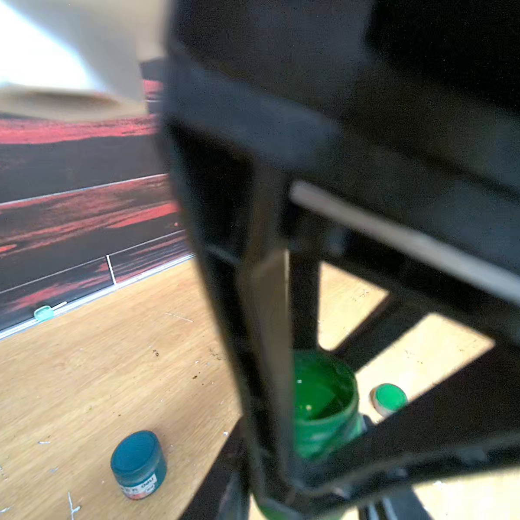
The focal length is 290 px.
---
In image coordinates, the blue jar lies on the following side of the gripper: left.
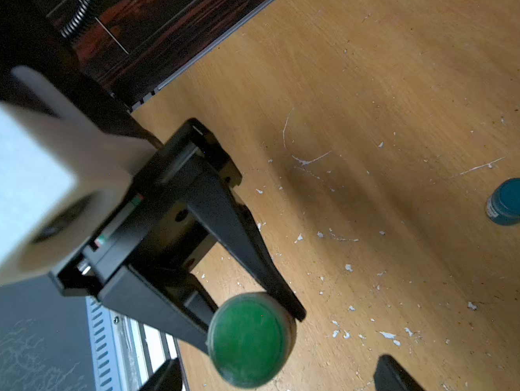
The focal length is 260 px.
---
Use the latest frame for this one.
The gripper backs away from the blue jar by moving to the left.
